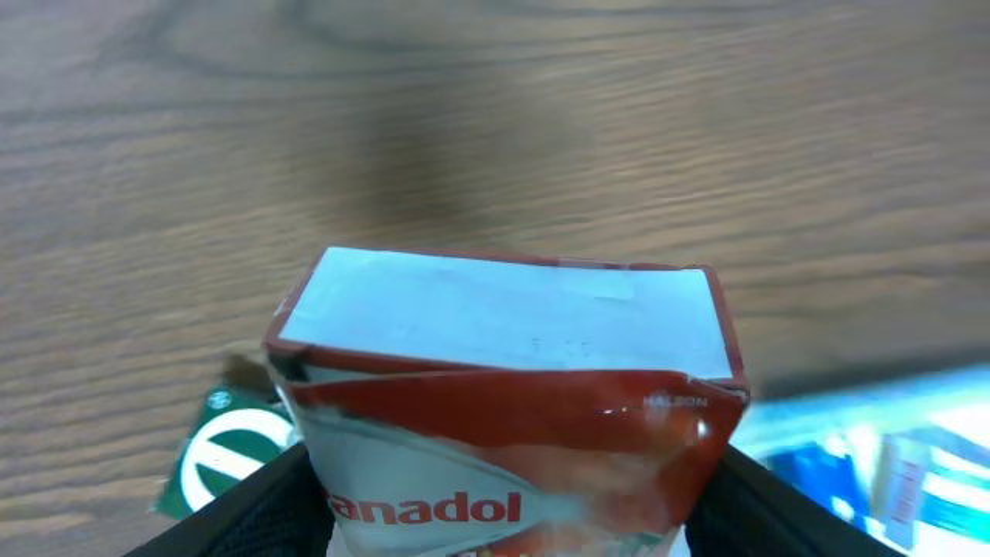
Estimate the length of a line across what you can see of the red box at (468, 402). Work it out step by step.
True span ≈ 6.1 cm
Edge pixels: (286, 402), (744, 402)
Span in pixels = 744 - 286 = 458 px
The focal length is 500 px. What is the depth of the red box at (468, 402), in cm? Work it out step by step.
Distance = focal length · true span / span in pixels = 500 · 6.1 / 458 = 6.7 cm
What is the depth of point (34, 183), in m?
0.272
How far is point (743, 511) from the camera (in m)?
0.073
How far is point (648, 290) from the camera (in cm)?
7.5
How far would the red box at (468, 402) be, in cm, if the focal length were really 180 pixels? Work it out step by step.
Distance = focal length · true span / span in pixels = 180 · 6.1 / 458 = 2.4 cm
